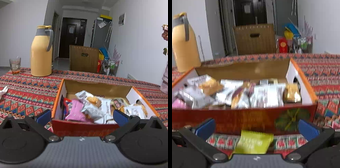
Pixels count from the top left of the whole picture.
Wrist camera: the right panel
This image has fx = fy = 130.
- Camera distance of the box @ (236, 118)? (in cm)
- Close to 19.4 cm.
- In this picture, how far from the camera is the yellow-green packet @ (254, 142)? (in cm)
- Around 18.3 cm.
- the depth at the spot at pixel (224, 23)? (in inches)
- The depth is 139.7 in.
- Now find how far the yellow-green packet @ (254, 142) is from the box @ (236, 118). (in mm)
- My estimate is 47 mm.
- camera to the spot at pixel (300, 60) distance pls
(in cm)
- 56.5 cm.
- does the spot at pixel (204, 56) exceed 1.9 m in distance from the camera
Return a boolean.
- true
